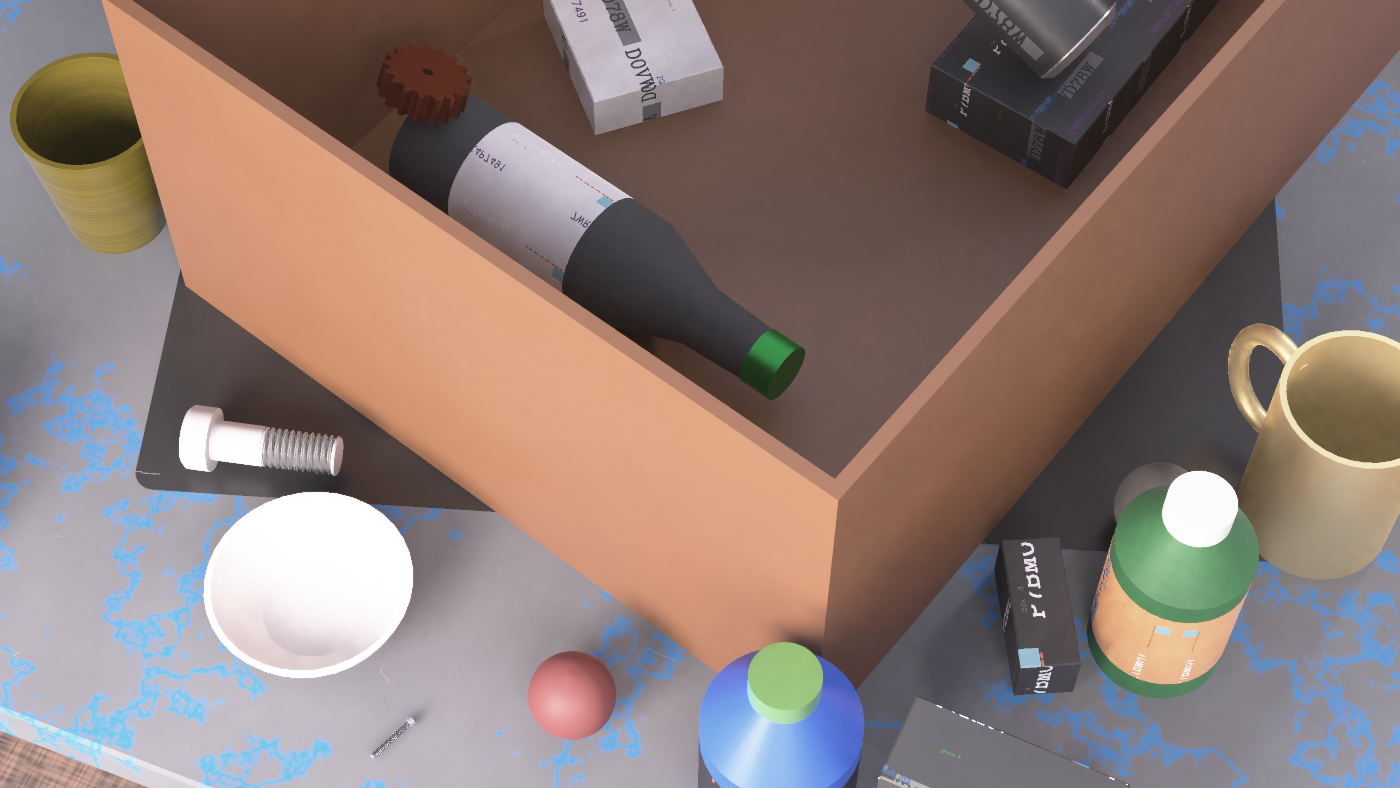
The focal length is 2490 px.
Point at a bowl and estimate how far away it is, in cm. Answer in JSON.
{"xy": [308, 584], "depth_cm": 117.0}
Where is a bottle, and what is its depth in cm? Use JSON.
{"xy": [780, 723], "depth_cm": 99.7}
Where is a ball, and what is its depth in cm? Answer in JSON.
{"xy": [572, 695], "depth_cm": 110.3}
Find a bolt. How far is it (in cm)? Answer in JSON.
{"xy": [253, 445], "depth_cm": 118.6}
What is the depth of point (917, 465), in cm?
101.3
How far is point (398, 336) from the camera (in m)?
1.123
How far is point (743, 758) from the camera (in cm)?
101.1
